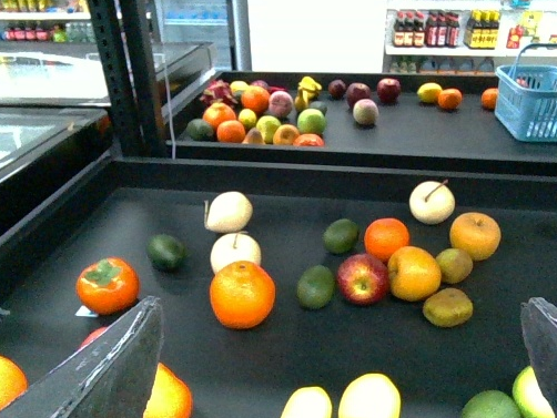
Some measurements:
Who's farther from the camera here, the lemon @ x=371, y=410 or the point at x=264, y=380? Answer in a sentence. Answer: In this photo, of the lemon @ x=371, y=410 and the point at x=264, y=380, the more distant one is the point at x=264, y=380.
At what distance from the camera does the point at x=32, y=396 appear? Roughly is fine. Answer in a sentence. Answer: The estimated depth of the point at x=32, y=396 from the camera is 7 cm.
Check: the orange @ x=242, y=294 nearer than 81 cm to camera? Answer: yes
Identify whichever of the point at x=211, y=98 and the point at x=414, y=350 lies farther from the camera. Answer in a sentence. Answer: When the point at x=211, y=98 and the point at x=414, y=350 are compared by camera distance, the farther is the point at x=211, y=98.
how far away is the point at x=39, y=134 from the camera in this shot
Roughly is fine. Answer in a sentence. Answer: In camera coordinates, the point at x=39, y=134 has a depth of 104 cm.
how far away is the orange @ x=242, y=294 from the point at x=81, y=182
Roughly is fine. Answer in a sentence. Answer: The Euclidean distance from the point at x=81, y=182 to the orange @ x=242, y=294 measures 52 cm.
